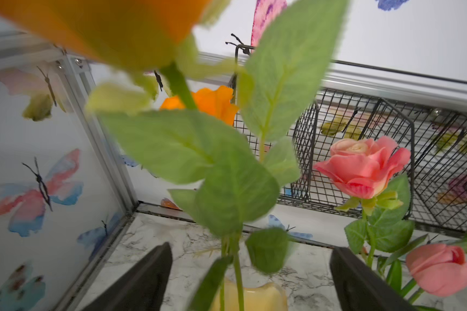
Should you shift left or right to be lined up with the yellow ruffled vase seen at (266, 298)? Reply in plain English.
Answer:
Right.
Could you tell me how far to the left or right the pink tulip bloom seen at (441, 271) is from the fingers? Reply in plain English.
Answer:
16.5 cm to the right.
How far away from the viewer does the pink tulip bloom seen at (441, 271) sit? Reply in plain English.
Answer:
15.6 cm, roughly.
Forward gap along the gripper's pointing direction between gripper tips and the yellow ruffled vase seen at (266, 298)? Reply in plain English.
Answer:
Close to 5.1 cm.
Vertical misalignment, gripper frame, to the yellow ruffled vase seen at (266, 298): how much and which way? Reply in plain English.
Answer:
Jog 14.1 cm down.
